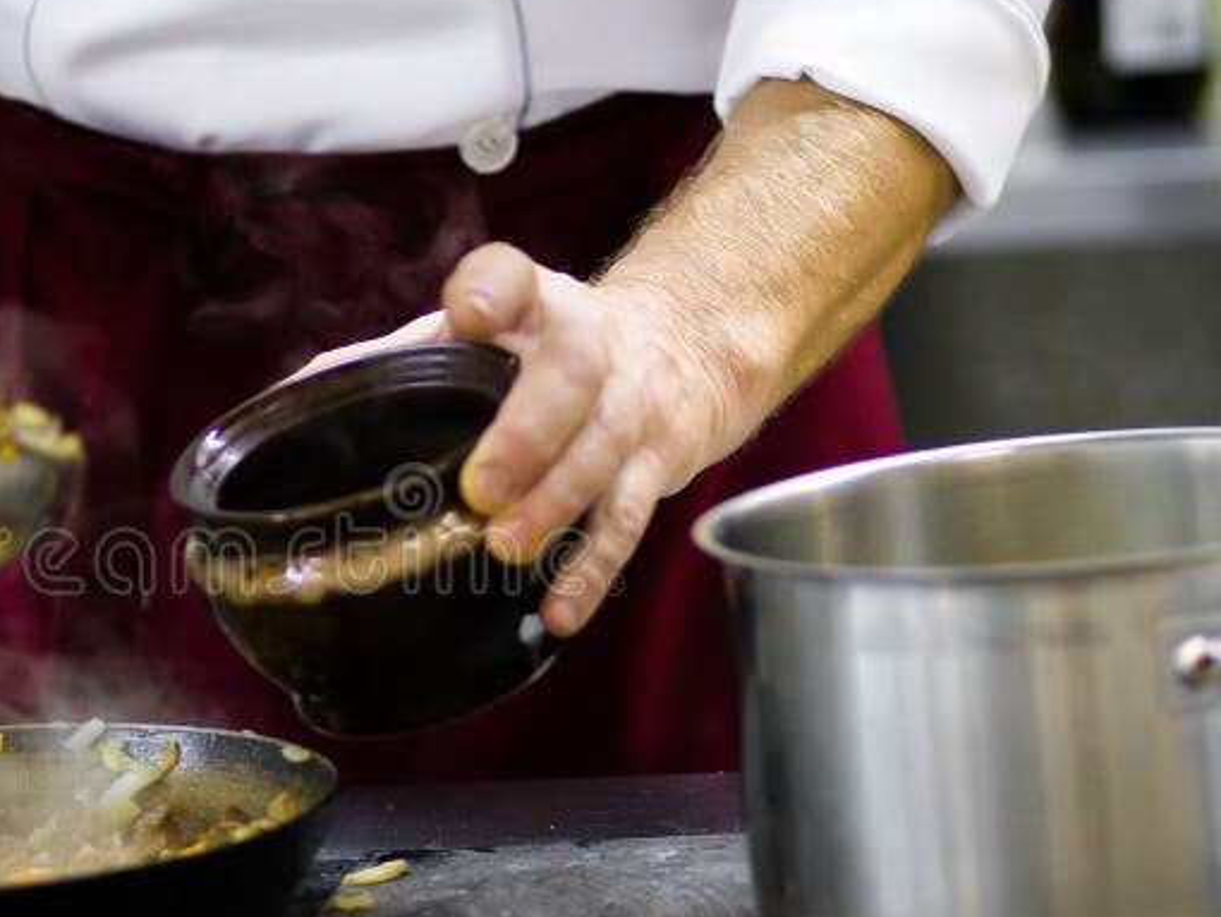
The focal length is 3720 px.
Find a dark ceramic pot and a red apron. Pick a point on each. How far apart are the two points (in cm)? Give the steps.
Dark ceramic pot: pixel (362, 539), depth ~ 104.3 cm
Red apron: pixel (209, 336), depth ~ 140.3 cm
Difference in the image plane ~ 9.0 cm
Depth difference = 140.3 - 104.3 = 36.0 cm
Total distance = sqrt(difference in the image plane**2 + depth difference**2) = sqrt(9.0**2 + 36.0**2) = 37.1 cm
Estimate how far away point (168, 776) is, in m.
1.192
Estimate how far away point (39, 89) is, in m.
1.396
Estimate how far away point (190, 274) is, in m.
1.395
